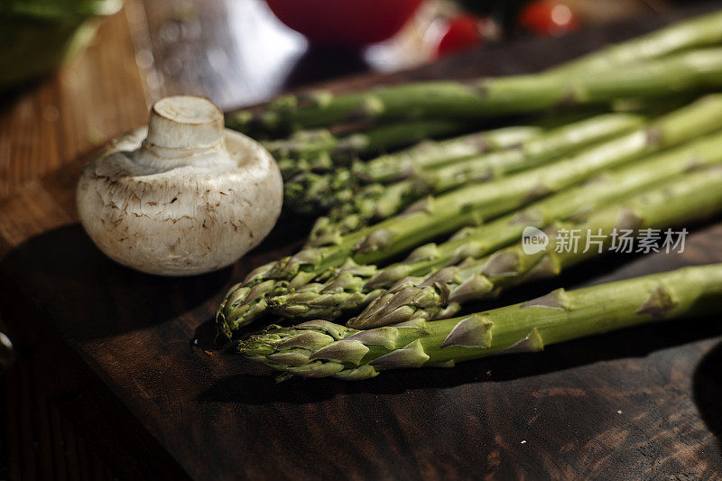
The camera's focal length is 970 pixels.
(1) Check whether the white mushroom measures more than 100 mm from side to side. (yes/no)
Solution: No
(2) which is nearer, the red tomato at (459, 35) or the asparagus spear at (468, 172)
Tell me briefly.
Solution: The asparagus spear, by the look of it.
